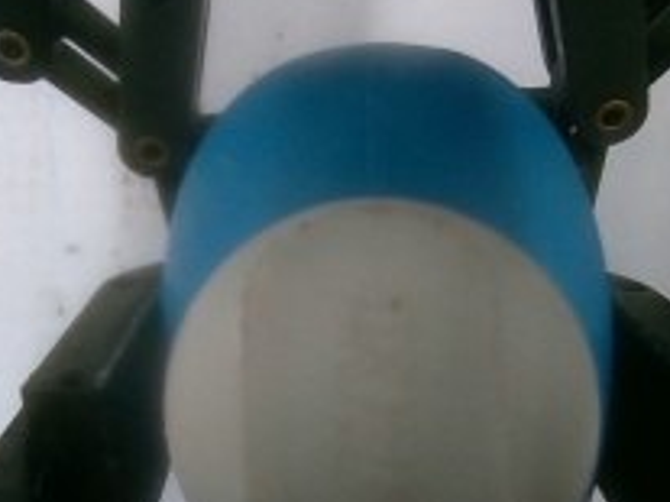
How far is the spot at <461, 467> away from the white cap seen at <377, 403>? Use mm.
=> 10 mm.
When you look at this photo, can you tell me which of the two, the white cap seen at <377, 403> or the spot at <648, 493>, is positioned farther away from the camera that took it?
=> The spot at <648, 493>.
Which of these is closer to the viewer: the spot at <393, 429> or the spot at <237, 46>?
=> The spot at <393, 429>.
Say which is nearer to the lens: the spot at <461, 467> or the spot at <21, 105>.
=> The spot at <461, 467>.
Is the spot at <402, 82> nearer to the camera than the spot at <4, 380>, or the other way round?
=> The spot at <402, 82>.
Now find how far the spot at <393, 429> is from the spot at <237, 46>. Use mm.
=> 301 mm.
